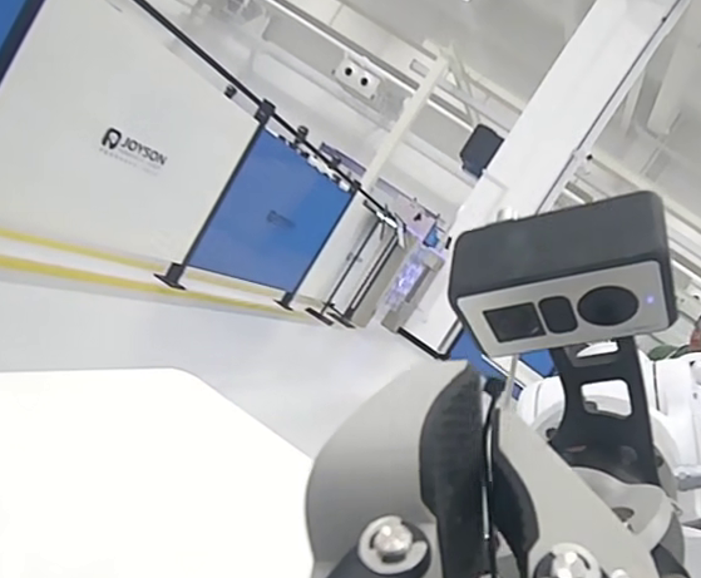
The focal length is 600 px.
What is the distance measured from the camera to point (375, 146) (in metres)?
6.90

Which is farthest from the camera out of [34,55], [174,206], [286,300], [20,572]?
[286,300]

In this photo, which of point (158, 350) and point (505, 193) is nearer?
point (158, 350)

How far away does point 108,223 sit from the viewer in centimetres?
345.5

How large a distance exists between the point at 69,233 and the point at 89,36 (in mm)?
894

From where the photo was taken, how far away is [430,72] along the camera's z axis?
6738 millimetres

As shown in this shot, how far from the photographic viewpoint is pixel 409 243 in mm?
6426

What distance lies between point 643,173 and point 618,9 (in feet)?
6.17

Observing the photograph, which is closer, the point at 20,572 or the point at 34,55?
the point at 20,572

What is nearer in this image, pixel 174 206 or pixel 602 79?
pixel 174 206

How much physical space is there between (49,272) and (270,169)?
1.76 meters

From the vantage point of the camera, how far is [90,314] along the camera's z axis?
9.444ft

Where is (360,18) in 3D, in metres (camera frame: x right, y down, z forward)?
(0.144, -2.899, 7.235)

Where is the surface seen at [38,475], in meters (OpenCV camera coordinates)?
(-0.237, 0.142, 0.486)

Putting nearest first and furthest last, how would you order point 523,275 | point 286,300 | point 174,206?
1. point 523,275
2. point 174,206
3. point 286,300

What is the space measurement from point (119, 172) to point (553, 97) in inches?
154.36

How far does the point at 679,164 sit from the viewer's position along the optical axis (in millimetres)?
6423

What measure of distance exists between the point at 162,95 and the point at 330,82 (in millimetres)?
4117

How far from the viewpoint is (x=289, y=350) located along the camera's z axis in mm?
4163

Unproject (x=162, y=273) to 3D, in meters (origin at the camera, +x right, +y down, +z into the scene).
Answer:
(-1.098, -0.070, 3.931)

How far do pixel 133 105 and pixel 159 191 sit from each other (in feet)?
1.63

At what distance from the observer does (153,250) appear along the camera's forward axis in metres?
3.81

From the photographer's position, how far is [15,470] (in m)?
0.48
